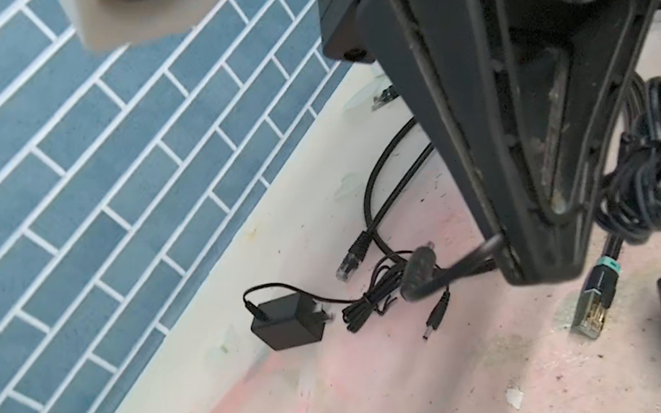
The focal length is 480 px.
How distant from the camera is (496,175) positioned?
0.353ft

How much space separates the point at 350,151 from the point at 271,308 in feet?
0.720

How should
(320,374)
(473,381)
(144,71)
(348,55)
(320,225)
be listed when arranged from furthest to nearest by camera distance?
1. (144,71)
2. (320,225)
3. (320,374)
4. (473,381)
5. (348,55)

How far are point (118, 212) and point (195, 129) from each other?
0.127m

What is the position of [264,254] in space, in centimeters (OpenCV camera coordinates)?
(-7.1, 5.2, 52.7)

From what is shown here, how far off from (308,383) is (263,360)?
0.067 m

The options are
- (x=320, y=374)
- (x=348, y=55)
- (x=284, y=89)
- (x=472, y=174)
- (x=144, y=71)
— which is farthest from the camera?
(x=284, y=89)

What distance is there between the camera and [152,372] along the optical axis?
20.28 inches

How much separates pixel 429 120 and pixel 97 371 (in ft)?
1.751

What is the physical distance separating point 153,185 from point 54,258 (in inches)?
4.84

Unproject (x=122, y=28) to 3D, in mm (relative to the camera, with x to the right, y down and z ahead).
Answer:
(-42, -33, 102)

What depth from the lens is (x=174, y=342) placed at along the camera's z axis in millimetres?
524

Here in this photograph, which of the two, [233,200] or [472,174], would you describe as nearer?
[472,174]

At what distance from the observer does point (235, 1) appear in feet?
2.045

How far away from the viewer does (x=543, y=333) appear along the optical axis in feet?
0.887

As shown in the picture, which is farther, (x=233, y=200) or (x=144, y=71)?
(x=233, y=200)

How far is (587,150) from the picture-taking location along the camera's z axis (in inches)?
4.44

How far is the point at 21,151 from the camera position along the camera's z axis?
0.487m

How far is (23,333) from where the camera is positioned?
0.490 metres

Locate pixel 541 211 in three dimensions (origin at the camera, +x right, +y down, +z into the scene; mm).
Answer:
(48, 2, 108)

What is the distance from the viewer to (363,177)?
501mm
